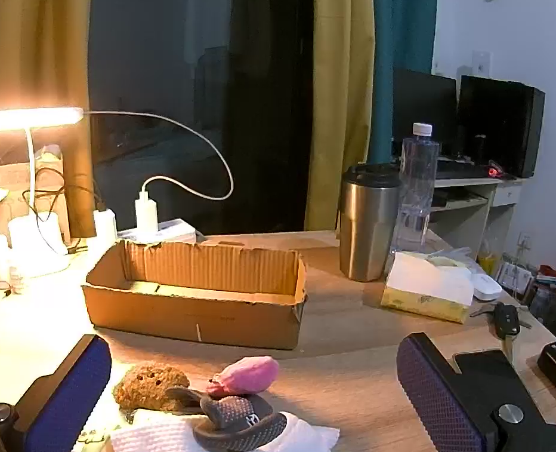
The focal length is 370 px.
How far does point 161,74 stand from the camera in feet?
3.08

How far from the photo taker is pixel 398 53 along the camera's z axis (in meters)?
1.44

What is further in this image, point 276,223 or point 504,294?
point 276,223

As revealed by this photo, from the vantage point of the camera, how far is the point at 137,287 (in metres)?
0.50

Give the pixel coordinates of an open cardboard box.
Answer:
(200, 294)

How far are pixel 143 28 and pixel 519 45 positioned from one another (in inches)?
74.78

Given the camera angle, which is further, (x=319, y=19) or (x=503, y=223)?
(x=503, y=223)

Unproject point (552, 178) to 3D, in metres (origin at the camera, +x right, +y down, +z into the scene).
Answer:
(1.507, -0.259, 1.592)

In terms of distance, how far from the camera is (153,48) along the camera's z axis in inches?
35.27

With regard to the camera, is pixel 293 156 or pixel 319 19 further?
pixel 293 156

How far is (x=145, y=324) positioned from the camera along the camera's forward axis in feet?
1.31

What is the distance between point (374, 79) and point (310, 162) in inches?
13.79

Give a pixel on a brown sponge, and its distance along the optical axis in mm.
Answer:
(146, 384), 302 mm

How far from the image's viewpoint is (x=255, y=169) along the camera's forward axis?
1194mm

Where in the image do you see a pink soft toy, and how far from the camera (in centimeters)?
[247,373], 29.0 centimeters

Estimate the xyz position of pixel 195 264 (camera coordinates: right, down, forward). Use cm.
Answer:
(-11.3, 5.3, 49.9)

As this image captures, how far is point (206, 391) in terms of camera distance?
33.7cm

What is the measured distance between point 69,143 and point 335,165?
2.470 feet

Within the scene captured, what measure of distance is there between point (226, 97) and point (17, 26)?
0.68m

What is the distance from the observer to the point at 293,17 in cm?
110.9

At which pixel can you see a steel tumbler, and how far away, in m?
[365,223], 0.514 m
